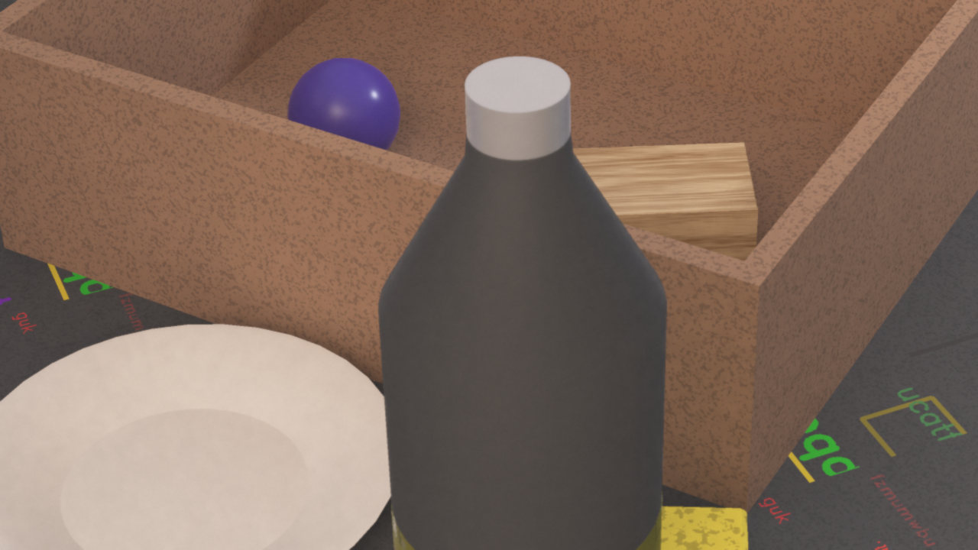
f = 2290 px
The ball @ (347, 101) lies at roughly 44 inches from the camera.
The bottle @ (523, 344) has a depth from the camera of 26 inches.
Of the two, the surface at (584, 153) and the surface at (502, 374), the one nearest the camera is the surface at (502, 374).
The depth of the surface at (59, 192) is 43 inches.
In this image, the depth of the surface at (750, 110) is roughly 47 inches.
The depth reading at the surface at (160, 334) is 41 inches.
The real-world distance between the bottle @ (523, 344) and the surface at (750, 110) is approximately 22 inches.
